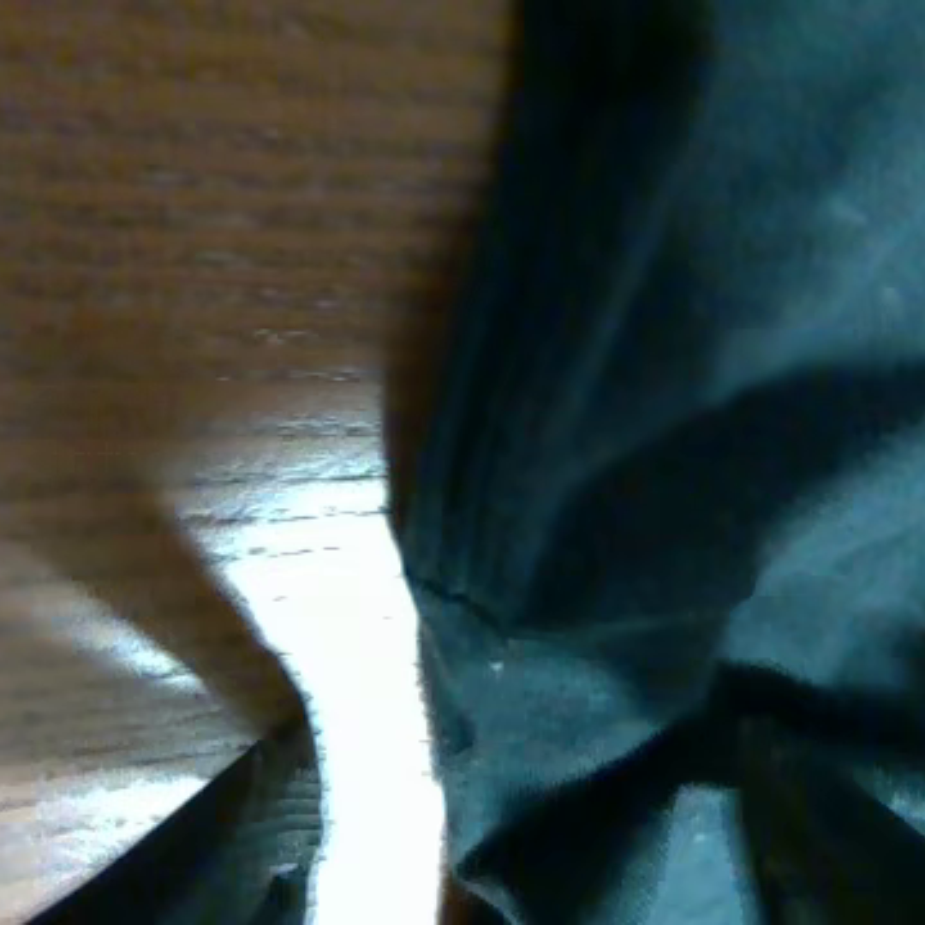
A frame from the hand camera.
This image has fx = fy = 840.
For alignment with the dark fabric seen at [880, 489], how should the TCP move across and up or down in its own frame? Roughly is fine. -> 4 cm right; 3 cm up
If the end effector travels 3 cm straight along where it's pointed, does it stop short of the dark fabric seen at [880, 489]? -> no
